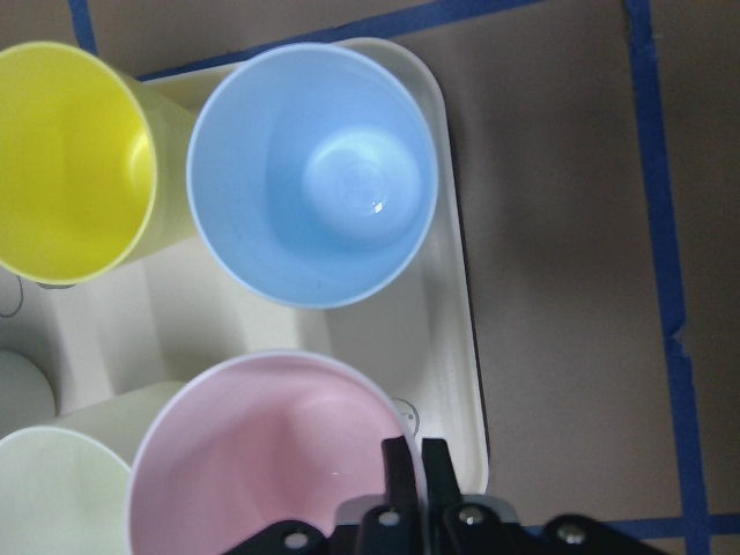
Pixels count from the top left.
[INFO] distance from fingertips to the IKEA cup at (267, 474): 7.3 cm.
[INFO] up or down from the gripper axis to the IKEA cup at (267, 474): Down.
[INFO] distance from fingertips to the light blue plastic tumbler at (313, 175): 13.3 cm.
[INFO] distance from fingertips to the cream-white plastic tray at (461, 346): 8.7 cm.
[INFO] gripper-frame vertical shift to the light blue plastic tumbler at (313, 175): Up: 9.4 cm.
